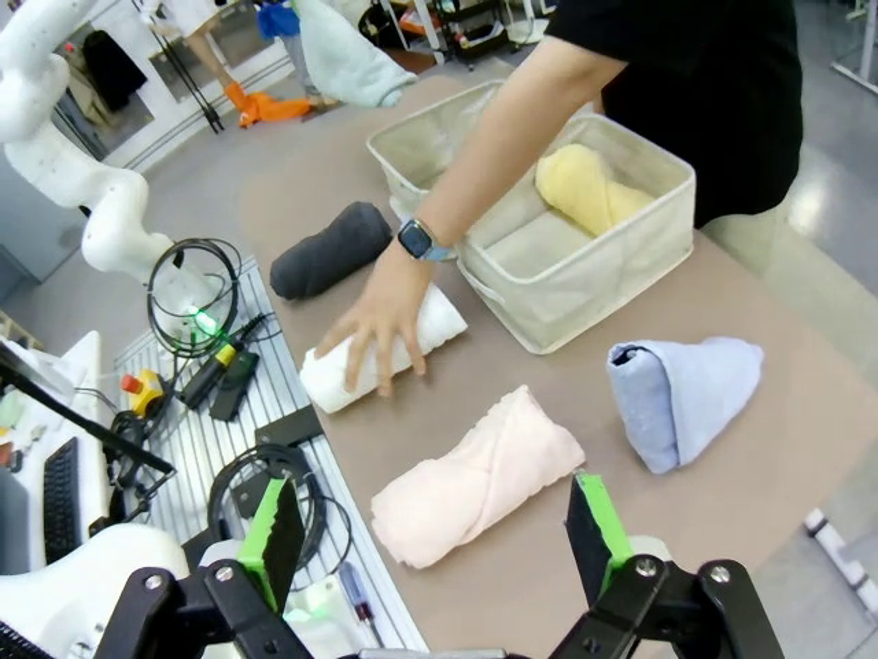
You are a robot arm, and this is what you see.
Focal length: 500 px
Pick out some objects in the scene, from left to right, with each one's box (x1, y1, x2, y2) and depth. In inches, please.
- black keyboard: [43, 437, 81, 564], 33.0 in
- black rolled towel: [270, 202, 392, 299], 29.9 in
- screwdriver: [339, 562, 384, 648], 25.9 in
- beige fabric basket: [369, 81, 696, 354], 20.1 in
- pink rolled towel: [372, 386, 586, 568], 18.7 in
- smartwatch: [396, 218, 453, 261], 21.7 in
- yellow rolled towel: [535, 144, 653, 236], 25.5 in
- blue folded towel: [606, 338, 764, 474], 15.5 in

